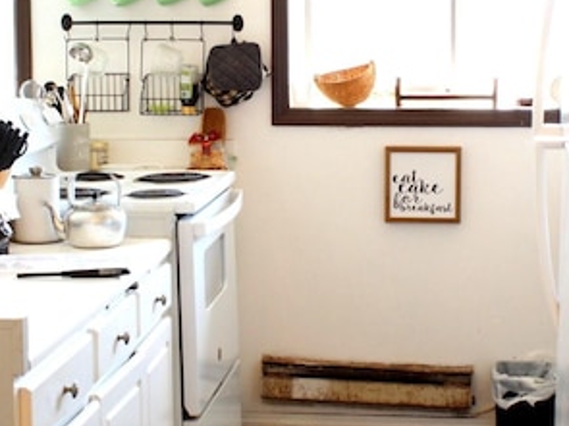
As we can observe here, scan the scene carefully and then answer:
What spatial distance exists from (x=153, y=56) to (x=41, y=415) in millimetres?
2291

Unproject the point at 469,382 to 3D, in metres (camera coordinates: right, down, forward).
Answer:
(0.64, 0.59, 4.58)

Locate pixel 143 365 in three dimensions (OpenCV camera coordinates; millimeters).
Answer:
(-352, 381, 3311)

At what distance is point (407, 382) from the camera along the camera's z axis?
4611mm

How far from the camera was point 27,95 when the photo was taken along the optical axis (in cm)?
394

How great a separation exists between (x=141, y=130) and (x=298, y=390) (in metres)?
1.07

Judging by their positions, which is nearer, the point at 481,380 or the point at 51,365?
the point at 51,365

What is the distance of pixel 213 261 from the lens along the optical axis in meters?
4.08

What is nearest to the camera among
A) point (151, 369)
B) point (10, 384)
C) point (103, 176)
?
point (10, 384)

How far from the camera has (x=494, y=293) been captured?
4.57m

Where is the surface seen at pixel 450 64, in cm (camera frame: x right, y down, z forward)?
(59, -53, 464)

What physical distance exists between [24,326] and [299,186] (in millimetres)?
2292

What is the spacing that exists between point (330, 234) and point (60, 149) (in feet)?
3.30

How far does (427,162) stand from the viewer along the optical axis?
453 cm

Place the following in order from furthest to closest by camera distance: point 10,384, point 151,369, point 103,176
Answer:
point 103,176, point 151,369, point 10,384

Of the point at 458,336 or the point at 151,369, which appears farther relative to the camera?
the point at 458,336

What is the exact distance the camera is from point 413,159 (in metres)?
4.53

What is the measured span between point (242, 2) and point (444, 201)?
0.98 m

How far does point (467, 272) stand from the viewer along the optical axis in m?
4.58

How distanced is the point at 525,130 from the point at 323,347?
1.05 meters

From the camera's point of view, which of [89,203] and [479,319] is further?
[479,319]

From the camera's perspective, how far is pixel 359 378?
4636 mm

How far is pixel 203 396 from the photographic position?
3869mm
